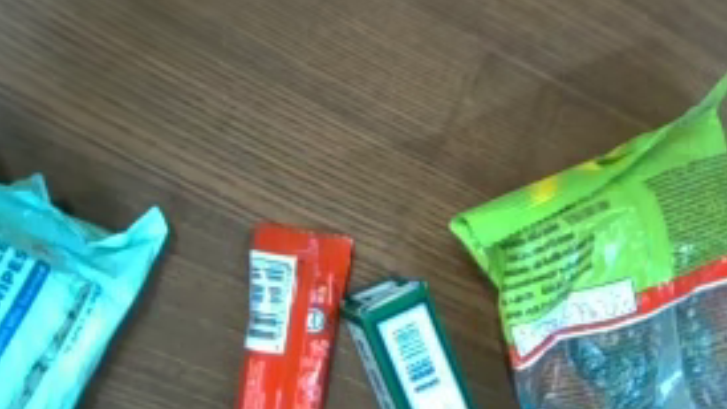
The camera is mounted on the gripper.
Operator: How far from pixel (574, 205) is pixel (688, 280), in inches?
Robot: 2.2 inches
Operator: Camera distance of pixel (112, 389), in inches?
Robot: 11.4 inches
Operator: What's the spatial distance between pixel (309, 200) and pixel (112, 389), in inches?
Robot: 3.5 inches
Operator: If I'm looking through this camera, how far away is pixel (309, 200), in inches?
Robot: 12.2 inches
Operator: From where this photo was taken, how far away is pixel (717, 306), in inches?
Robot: 12.6 inches
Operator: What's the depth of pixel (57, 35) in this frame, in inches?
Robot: 11.2 inches
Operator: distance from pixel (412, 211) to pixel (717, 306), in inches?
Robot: 4.7 inches
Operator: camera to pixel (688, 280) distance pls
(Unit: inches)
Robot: 12.4 inches
